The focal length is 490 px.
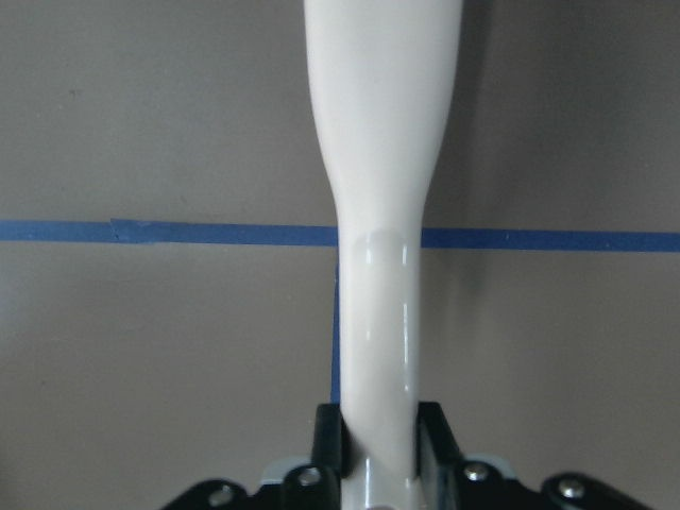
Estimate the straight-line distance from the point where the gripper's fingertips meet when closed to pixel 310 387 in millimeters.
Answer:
99

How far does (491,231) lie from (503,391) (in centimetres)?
9.6

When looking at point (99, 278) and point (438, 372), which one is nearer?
point (99, 278)

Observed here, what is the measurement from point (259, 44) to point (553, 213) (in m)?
0.139

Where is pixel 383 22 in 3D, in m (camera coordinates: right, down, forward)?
(0.010, -0.062, 0.133)

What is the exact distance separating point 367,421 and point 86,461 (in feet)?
0.686

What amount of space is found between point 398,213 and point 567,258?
0.119 m

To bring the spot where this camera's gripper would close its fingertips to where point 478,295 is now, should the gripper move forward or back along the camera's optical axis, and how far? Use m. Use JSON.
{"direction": "forward", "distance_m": 0.071}

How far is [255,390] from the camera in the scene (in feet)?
0.830

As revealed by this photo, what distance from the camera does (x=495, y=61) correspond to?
183 mm

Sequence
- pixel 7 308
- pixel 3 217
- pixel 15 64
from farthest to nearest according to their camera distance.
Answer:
pixel 7 308, pixel 3 217, pixel 15 64

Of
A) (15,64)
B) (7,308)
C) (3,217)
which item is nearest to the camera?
(15,64)

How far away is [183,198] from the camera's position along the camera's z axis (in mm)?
204

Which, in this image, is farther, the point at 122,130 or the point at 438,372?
the point at 438,372

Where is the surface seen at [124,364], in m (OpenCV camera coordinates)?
(-0.110, 0.056, 0.243)

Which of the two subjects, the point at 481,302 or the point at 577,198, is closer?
the point at 577,198

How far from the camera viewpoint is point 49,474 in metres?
0.277

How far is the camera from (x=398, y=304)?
14.4cm

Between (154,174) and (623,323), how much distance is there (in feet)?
0.750

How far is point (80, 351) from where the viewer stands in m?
0.239

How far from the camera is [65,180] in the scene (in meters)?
0.199

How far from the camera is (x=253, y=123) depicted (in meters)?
0.190

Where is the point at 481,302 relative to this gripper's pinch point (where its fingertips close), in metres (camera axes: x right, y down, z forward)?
(0.053, -0.036, 0.073)

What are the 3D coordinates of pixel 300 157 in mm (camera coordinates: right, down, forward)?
(-19, -38, 197)

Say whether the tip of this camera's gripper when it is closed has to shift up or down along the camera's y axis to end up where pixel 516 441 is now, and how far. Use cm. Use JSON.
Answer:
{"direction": "down", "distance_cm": 4.7}

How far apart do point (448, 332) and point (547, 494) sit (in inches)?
5.36

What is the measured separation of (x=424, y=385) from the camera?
10.06 inches
